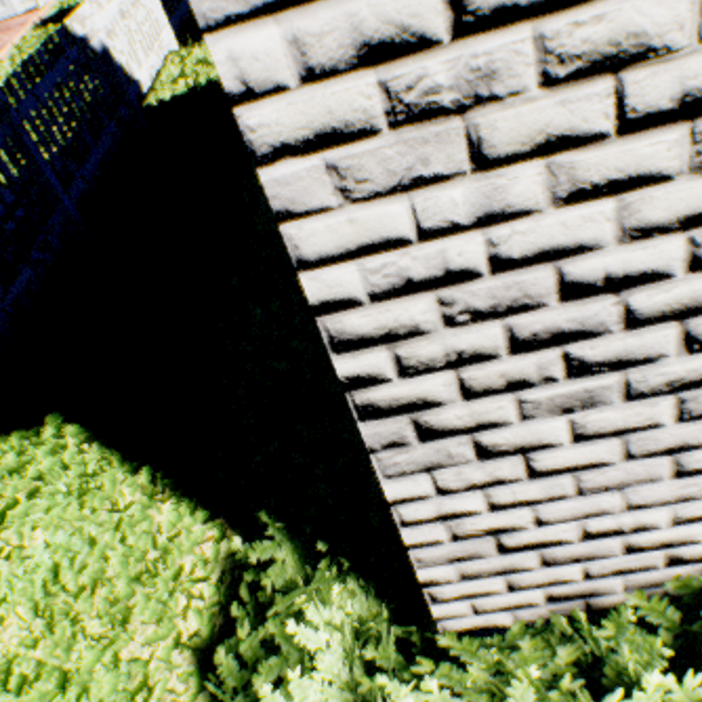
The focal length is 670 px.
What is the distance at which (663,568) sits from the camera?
2138mm

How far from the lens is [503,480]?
72.2 inches

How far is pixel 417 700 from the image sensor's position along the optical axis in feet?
7.37

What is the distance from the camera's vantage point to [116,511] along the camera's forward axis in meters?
3.82

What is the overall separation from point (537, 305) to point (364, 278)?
380mm

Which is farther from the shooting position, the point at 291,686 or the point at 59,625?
the point at 59,625

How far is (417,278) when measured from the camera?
140cm

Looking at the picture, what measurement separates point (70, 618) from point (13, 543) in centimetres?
78

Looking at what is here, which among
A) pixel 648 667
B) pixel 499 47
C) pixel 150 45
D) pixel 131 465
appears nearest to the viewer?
pixel 499 47

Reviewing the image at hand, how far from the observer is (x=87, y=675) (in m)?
3.23

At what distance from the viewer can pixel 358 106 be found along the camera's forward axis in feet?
3.85

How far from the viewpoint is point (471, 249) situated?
136cm

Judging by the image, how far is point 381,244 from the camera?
135 centimetres

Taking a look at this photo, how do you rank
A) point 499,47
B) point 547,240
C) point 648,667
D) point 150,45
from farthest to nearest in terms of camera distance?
point 150,45 > point 648,667 > point 547,240 > point 499,47

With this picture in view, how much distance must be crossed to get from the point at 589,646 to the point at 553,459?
0.79 meters

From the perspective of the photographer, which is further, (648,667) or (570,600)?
(570,600)

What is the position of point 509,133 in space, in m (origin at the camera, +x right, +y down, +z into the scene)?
(0.28, -0.38, 1.21)

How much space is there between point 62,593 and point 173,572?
28.2 inches

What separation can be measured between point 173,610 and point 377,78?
2824 millimetres

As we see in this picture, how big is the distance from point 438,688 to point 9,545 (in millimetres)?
2763

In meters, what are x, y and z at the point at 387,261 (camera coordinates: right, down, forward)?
(0.08, -0.18, 1.37)

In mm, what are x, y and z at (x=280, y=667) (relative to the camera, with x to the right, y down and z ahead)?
(-259, 1174, 2437)

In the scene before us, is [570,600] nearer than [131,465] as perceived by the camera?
Yes
